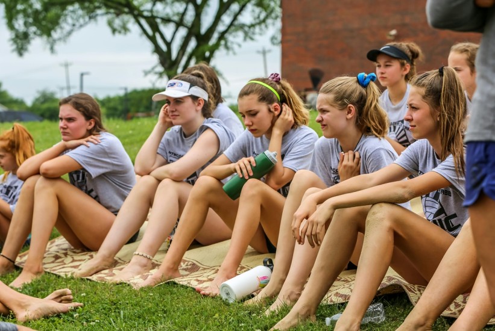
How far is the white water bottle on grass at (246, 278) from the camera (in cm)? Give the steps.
Edge pixels: (220, 297), (273, 267)
True size ≈ 34.5 cm
Apparent size = sqrt((273 - 220)^2 + (297 - 267)^2) = 61 px
Focal length ≈ 1290 px
Distance from the camera = focal length * true size / apparent size = 1290 * 34.5 / 61 = 729.6 cm
